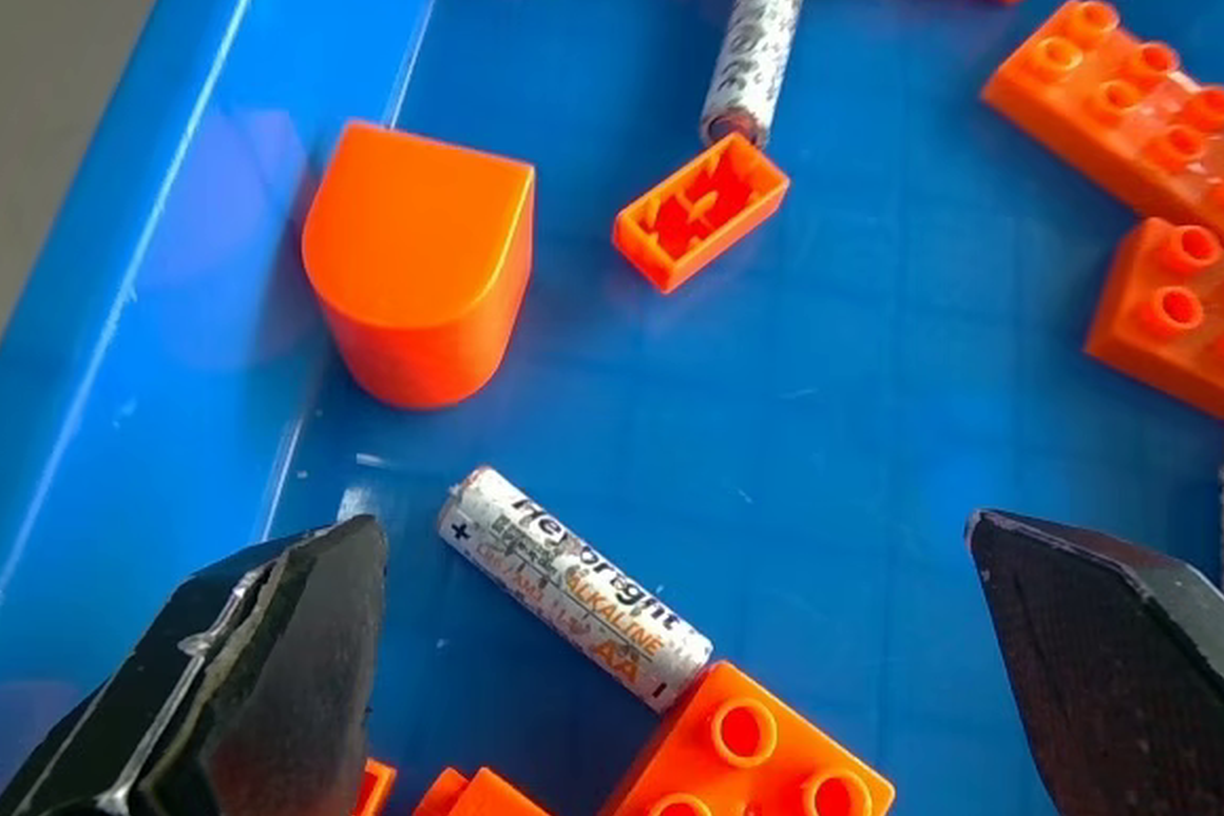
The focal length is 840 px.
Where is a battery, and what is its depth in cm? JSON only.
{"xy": [572, 587], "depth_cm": 12.5}
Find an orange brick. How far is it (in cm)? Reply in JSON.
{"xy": [748, 808], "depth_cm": 11.1}
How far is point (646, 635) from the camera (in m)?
0.123
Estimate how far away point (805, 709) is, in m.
0.134
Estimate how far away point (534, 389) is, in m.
0.147
